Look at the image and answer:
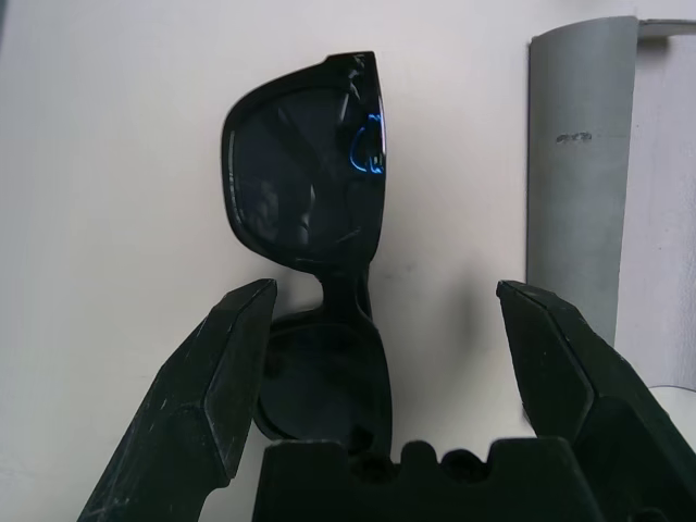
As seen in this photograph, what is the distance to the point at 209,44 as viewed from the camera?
0.129 meters

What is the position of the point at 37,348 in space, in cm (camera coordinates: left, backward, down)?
(10.2, -14.1, 3.0)

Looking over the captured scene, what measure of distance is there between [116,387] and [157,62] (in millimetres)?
109

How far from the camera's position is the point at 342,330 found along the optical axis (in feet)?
0.456

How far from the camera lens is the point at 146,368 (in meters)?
0.150

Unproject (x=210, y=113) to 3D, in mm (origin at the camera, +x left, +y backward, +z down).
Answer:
(42, -134, -46)

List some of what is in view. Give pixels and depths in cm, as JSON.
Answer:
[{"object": "black sunglasses", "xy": [317, 250], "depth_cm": 12.8}]

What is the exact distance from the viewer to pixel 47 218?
132 mm

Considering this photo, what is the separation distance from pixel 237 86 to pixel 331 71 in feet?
0.113

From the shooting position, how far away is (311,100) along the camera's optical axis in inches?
4.67

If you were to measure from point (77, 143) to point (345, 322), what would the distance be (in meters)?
0.099

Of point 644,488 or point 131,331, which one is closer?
point 644,488

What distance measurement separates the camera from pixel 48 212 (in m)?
0.131

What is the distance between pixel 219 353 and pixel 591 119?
133mm

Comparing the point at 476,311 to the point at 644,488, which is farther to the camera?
the point at 476,311

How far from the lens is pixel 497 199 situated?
0.525 feet

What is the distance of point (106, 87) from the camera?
126 mm

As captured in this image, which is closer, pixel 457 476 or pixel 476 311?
pixel 457 476
